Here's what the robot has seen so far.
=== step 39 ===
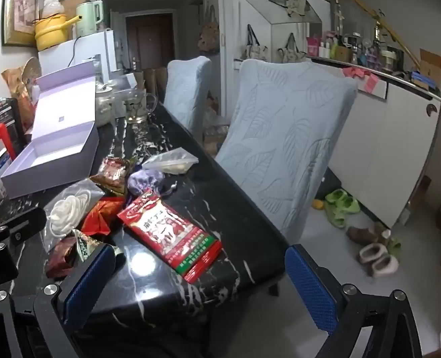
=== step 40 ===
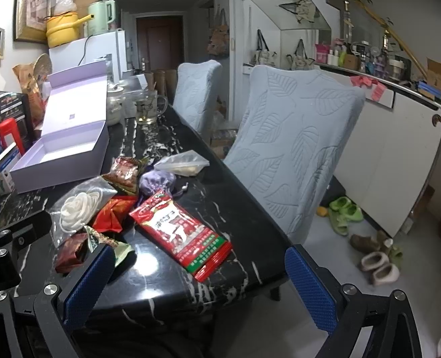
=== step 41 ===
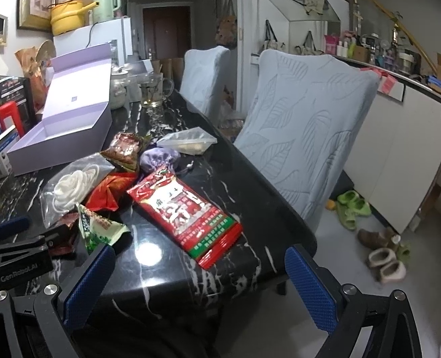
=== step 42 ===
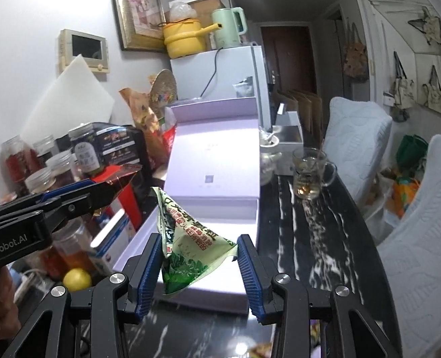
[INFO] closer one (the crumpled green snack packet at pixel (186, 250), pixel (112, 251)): the crumpled green snack packet at pixel (186, 250)
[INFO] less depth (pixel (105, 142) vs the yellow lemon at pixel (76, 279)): the yellow lemon at pixel (76, 279)
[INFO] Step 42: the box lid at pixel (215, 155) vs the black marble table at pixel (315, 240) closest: the black marble table
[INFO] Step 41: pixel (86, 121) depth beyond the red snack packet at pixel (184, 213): 0.267 metres
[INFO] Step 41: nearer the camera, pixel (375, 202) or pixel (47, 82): pixel (47, 82)
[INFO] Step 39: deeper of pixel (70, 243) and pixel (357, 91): pixel (357, 91)
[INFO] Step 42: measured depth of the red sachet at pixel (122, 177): 0.151 metres
